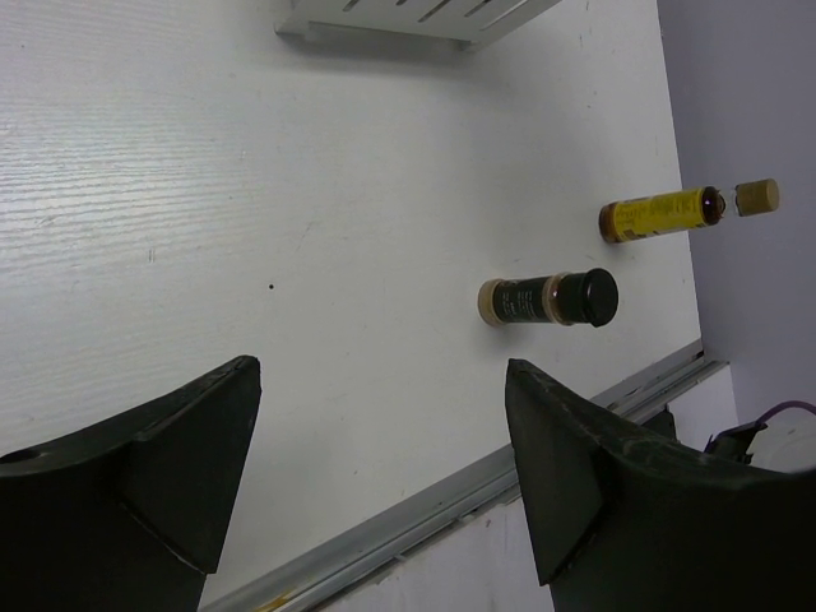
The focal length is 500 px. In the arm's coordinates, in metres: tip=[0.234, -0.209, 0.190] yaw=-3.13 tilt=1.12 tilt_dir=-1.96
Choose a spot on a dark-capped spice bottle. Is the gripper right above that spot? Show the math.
Dark-capped spice bottle: at (548, 300)
Where the gripper would land: (201, 361)
Error right in the picture ≈ 0.221 m
Error up in the picture ≈ 0.044 m
Picture right, in the arm's axes = (cos(yaw), sin(yaw)) = (cos(-3.13), sin(-3.13)) = (-1.000, -0.012)
Picture up, in the arm's axes = (-sin(yaw), cos(yaw)) = (0.012, -1.000)
Move = error right × picture right + error up × picture up = 0.221 × (-1.000, -0.012) + 0.044 × (0.012, -1.000) = (-0.220, -0.047) m
Goal = tip + move = (0.234, -0.209) + (-0.220, -0.047) = (0.014, -0.256) m
Length of the move = √((-0.220)² + (-0.047)²) = 0.225 m
Lined up (within 0.02 m)? 0.225 ≥ 0.02, so no
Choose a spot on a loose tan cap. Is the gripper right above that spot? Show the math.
Loose tan cap: at (757, 194)
Where the gripper would land: (201, 361)
Error right in the picture ≈ 0.405 m
Error up in the picture ≈ 0.141 m
Picture right, in the arm's axes = (cos(yaw), sin(yaw)) = (cos(-3.13), sin(-3.13)) = (-1.000, -0.012)
Picture up, in the arm's axes = (-sin(yaw), cos(yaw)) = (0.012, -1.000)
Move = error right × picture right + error up × picture up = 0.405 × (-1.000, -0.012) + 0.141 × (0.012, -1.000) = (-0.403, -0.146) m
Goal = tip + move = (0.234, -0.209) + (-0.403, -0.146) = (-0.169, -0.355) m
Length of the move = √((-0.403)² + (-0.146)²) = 0.429 m
Lined up (within 0.02 m)? 0.429 ≥ 0.02, so no
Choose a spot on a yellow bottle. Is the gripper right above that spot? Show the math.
Yellow bottle: at (653, 214)
Where the gripper would land: (201, 361)
Error right in the picture ≈ 0.402 m
Error up in the picture ≈ 0.142 m
Picture right, in the arm's axes = (cos(yaw), sin(yaw)) = (cos(-3.13), sin(-3.13)) = (-1.000, -0.012)
Picture up, in the arm's axes = (-sin(yaw), cos(yaw)) = (0.012, -1.000)
Move = error right × picture right + error up × picture up = 0.402 × (-1.000, -0.012) + 0.142 × (0.012, -1.000) = (-0.400, -0.147) m
Goal = tip + move = (0.234, -0.209) + (-0.400, -0.147) = (-0.166, -0.356) m
Length of the move = √((-0.400)² + (-0.147)²) = 0.426 m
Lined up (within 0.02 m)? 0.426 ≥ 0.02, so no
